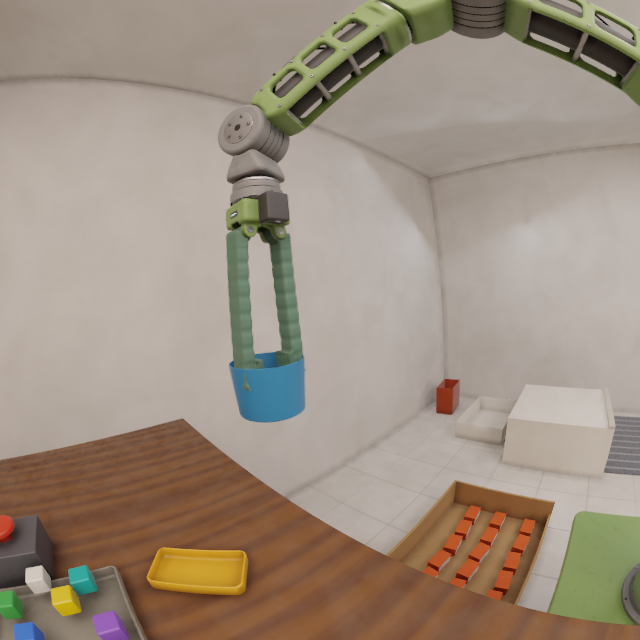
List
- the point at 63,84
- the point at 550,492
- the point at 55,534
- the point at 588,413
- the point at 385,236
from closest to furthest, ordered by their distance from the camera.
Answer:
1. the point at 55,534
2. the point at 63,84
3. the point at 550,492
4. the point at 588,413
5. the point at 385,236

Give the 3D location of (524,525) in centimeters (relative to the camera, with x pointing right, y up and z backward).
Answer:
(88.8, -89.2, -92.3)

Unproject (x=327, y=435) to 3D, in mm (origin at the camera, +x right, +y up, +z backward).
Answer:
(45, -688, -1754)

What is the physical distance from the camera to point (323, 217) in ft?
5.653

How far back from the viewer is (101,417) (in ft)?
3.053

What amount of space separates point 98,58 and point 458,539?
2457 mm

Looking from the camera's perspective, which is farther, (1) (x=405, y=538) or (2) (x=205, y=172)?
(2) (x=205, y=172)

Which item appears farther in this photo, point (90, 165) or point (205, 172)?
point (205, 172)

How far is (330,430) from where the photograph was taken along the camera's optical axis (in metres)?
1.771

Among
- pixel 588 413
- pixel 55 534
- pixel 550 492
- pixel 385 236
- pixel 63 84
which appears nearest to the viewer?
pixel 55 534

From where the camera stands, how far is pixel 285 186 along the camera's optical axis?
5.024 feet

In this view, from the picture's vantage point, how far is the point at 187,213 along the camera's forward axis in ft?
3.862

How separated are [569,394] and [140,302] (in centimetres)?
249.2

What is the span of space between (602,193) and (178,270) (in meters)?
2.914

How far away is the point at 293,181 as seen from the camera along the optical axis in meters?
1.567

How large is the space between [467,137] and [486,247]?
100.3 centimetres

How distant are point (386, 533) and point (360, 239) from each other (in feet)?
5.572

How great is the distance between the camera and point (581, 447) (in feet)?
3.776

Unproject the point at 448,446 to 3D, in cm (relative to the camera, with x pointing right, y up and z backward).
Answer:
(88.0, -86.7, -187.1)

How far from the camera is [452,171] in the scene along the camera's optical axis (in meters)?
2.472

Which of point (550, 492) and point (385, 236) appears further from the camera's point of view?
point (385, 236)

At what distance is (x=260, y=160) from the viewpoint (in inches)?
13.17

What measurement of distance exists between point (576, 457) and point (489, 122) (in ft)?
6.886
